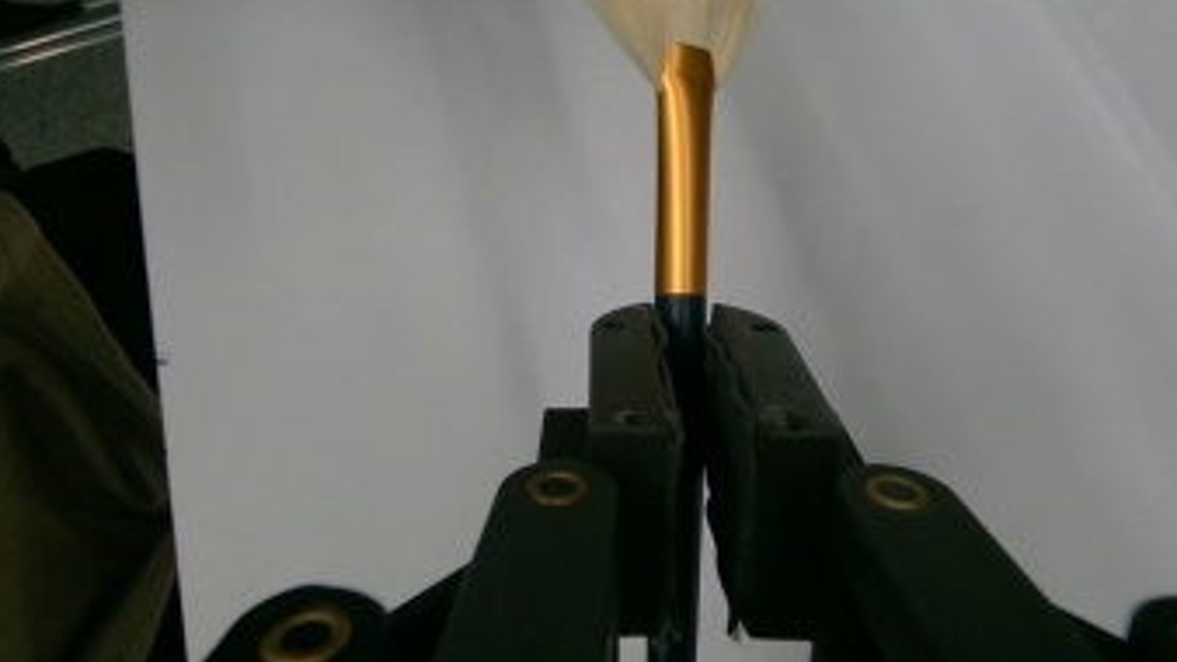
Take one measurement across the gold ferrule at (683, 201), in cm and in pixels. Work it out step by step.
Actual span ≈ 2.9 cm
Edges: (682, 294), (686, 47)
Span in pixels = sqrt((686 - 682)^2 + (294 - 47)^2) = 247 px
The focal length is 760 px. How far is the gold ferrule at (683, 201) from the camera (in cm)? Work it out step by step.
Depth = focal length * actual span / span in pixels = 760 * 2.9 / 247 = 8.9 cm
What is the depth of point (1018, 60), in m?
0.214
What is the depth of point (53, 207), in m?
0.333
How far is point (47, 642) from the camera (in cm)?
25.6
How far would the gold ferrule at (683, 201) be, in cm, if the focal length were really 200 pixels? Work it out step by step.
Depth = focal length * actual span / span in pixels = 200 * 2.9 / 247 = 2.3 cm
